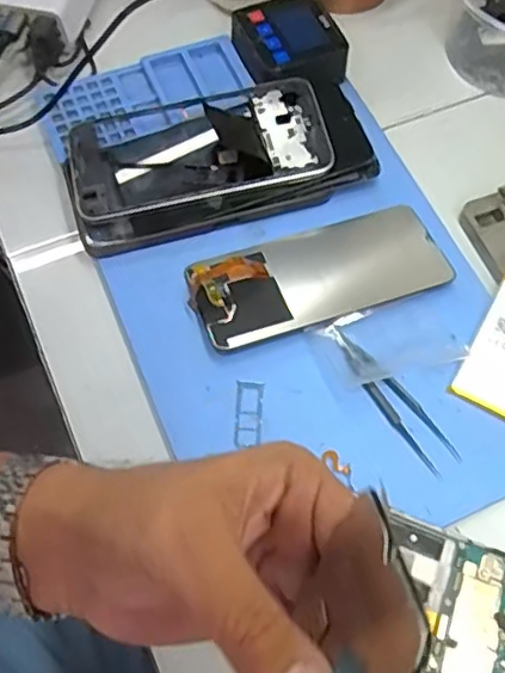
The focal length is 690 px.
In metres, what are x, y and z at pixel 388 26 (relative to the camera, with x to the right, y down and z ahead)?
(0.113, -0.257, 0.565)

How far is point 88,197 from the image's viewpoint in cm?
43.7

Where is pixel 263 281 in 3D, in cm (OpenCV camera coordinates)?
(0.7, -3.4, 42.5)

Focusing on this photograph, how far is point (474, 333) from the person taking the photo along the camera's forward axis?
1.367 feet

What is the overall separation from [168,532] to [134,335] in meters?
0.220

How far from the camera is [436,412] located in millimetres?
397

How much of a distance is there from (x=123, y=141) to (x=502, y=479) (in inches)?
12.68

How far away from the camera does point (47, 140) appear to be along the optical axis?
0.489m

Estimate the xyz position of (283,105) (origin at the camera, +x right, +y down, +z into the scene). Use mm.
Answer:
(21, -154, 457)

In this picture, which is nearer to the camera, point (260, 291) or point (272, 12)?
point (260, 291)

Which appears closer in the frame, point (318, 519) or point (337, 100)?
point (318, 519)

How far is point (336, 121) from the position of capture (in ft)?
1.501

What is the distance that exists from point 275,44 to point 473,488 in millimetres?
327

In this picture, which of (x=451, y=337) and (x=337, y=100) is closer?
(x=451, y=337)

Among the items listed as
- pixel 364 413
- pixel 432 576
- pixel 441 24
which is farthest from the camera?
pixel 441 24

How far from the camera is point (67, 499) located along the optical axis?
25.8cm

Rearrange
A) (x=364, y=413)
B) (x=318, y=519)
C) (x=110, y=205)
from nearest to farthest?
1. (x=318, y=519)
2. (x=364, y=413)
3. (x=110, y=205)

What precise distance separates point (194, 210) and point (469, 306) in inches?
7.25

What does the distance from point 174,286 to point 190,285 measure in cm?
1.1

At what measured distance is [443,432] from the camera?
15.49 inches

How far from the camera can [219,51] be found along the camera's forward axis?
51.2 centimetres

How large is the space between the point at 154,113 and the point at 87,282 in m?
0.496

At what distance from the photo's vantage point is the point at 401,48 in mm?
551
